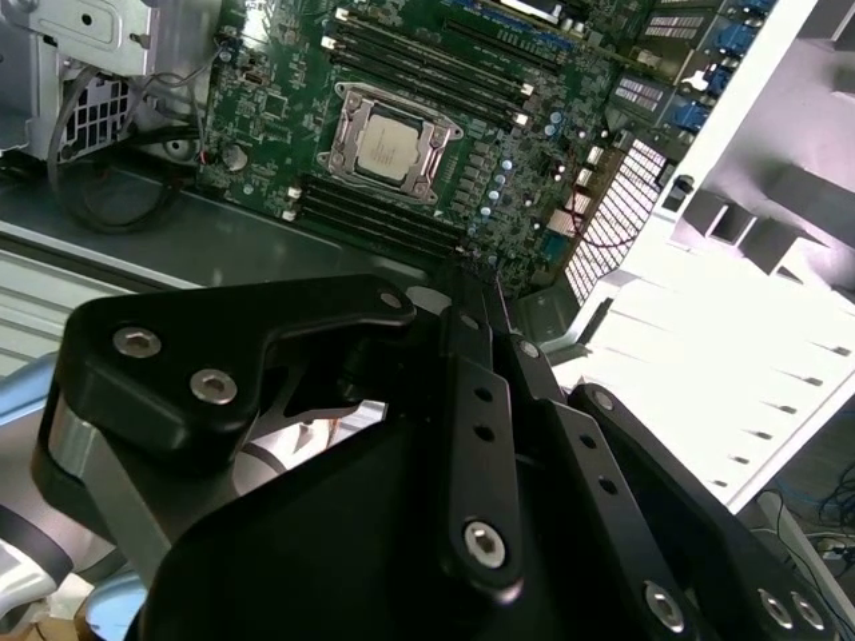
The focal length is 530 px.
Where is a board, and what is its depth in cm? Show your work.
Position in the image: (515, 92)
Edge pixels: (210, 98), (590, 150)
Size in the image = sqrt((590 - 210)^2 + (150 - 98)^2) = 384 px
Actual size: about 29.6 cm
Distance from the camera = focal length * actual size / size in the image = 530 * 29.6 / 384 = 40.9 cm
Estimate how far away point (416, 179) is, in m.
0.424
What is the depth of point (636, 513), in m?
0.082
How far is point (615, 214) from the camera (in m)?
0.350
